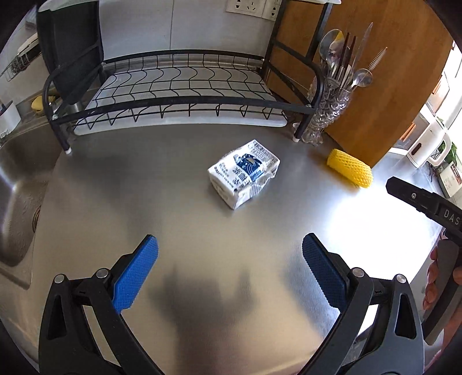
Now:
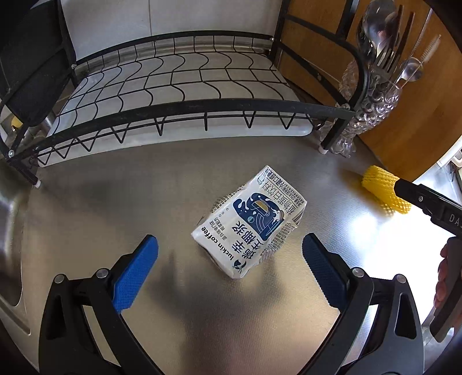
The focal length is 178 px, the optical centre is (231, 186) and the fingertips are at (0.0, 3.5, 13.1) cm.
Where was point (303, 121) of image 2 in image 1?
[279, 117]
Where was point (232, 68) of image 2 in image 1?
[232, 81]
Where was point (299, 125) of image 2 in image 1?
[277, 119]
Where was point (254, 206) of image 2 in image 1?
[246, 160]
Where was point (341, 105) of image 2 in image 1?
[305, 105]
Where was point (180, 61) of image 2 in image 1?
[194, 72]
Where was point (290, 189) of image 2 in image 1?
[269, 153]
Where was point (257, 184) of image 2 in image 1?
[247, 148]
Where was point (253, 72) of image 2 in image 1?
[247, 84]
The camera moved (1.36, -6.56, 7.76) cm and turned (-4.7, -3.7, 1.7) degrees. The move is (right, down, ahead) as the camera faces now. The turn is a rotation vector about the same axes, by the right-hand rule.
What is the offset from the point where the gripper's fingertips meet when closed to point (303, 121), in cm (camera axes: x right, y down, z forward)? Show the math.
Match in image 1: (279, 117)
Lens distortion: large, but it has little effect on this depth
With the camera's turn undone = (279, 117) rotated by (4.7, 3.7, -1.7) degrees = (291, 96)
Shift in y = 96 − 121 = -25 px
Pixels from centre = 96 − 186 = -90 px
Depth = (focal length × move down − pixels from centre × move ahead) ÷ shift = (178 × (-6.56) − (-90) × 7.76) ÷ (-25) = (-1167.68 − (-698.4)) ÷ (-25) = -469.28 ÷ (-25) = 18.8 cm
Right of the camera ≈ 8.5 cm
Down from the camera ≈ -7.7 cm
From the fingertips = (right, down, depth) − fingertips = (8.5, -7.7, 18.8) − (0.0, 3.5, 13.1) = (8.5, -11.2, 5.7) cm
Between the fingers? no
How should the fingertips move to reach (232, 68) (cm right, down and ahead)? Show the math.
Match in image 1: (232, 81)
Lens distortion: too large to triangulate
Depth ≈ 21.7 cm
Right of the camera ≈ 0.3 cm
Down from the camera ≈ -17.0 cm
From the fingertips = (right, down, depth) − fingertips = (0.3, -17.0, 21.7) − (0.0, 3.5, 13.1) = (0.3, -20.5, 8.6) cm
Between the fingers? no
